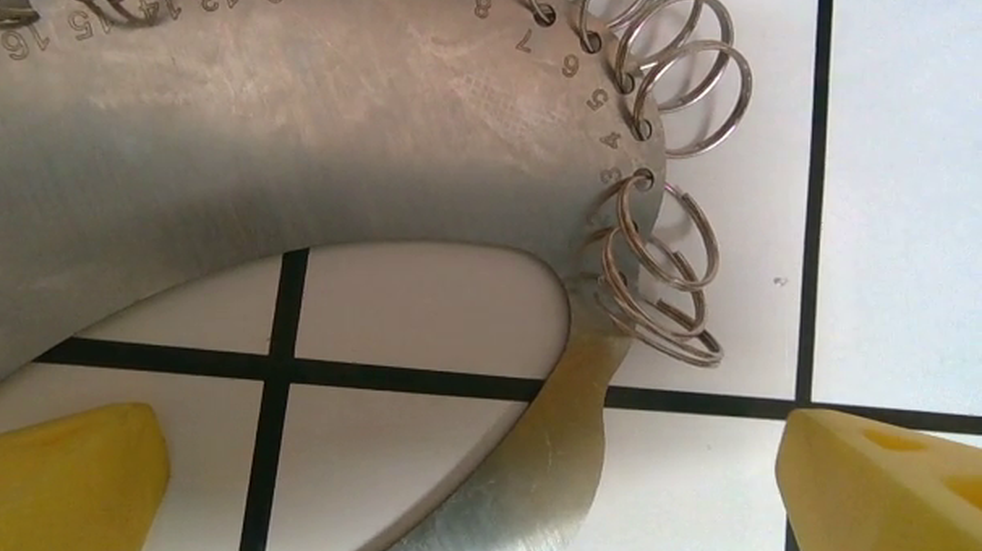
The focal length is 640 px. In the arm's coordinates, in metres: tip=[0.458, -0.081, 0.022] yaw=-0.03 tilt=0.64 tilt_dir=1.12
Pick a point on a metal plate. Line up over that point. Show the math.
Metal plate: pixel (318, 101)
Going straight down, the gripper lands at: (446, 420)
Gap right in the picture ≈ -0.023 m
Gap up in the picture ≈ 0.052 m
Picture right, in the arm's axes = (cos(yaw), sin(yaw)) = (cos(-0.03), sin(-0.03)) = (1.000, -0.030)
Picture up, in the arm's axes = (-sin(yaw), cos(yaw)) = (0.030, 1.000)
Move = gap right × picture right + gap up × picture up = -0.023 × (1.000, -0.030) + 0.052 × (0.030, 1.000) = (-0.021, 0.053) m
Goal = tip + move = (0.458, -0.081) + (-0.021, 0.053) = (0.437, -0.028) m
Distance to move = √((-0.021)² + 0.053²) = 0.057 m
Already lined up (within 0.02 m)? 0.057 ≥ 0.02, so no
